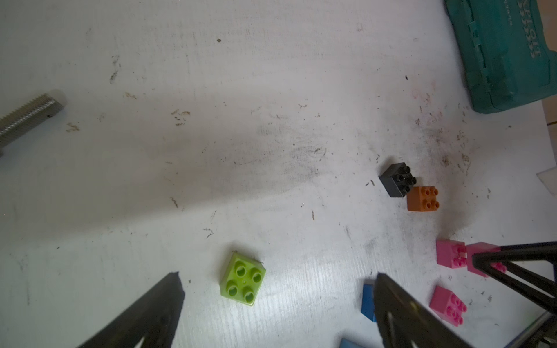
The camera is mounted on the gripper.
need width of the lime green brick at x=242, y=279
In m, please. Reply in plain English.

From the image, the width of the lime green brick at x=242, y=279 is estimated at 0.035 meters.

